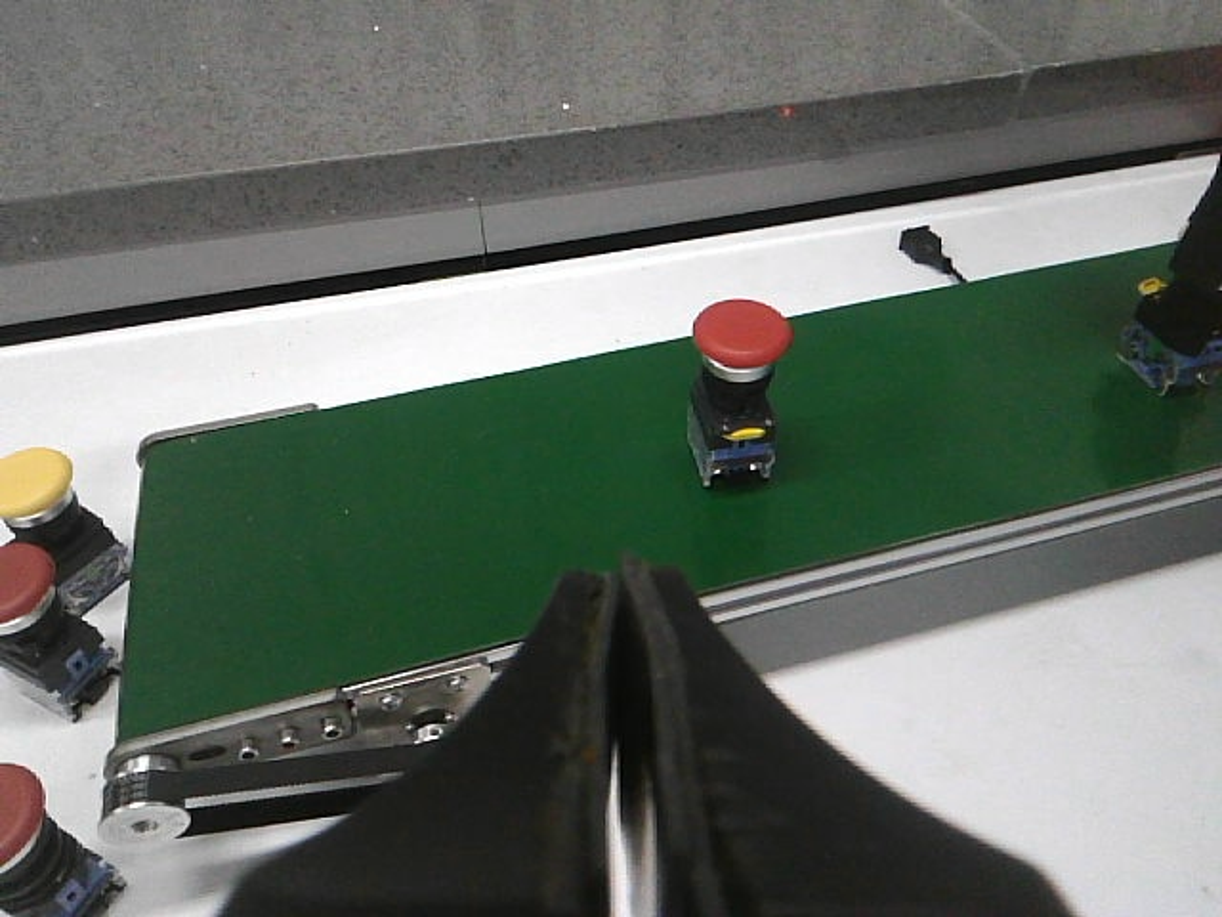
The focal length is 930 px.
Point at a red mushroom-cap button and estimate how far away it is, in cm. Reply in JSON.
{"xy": [739, 333], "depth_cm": 34.8}
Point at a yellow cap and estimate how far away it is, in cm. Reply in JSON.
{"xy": [35, 476], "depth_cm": 40.8}
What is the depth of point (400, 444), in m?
0.423
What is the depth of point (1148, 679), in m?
0.408
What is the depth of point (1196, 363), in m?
0.420
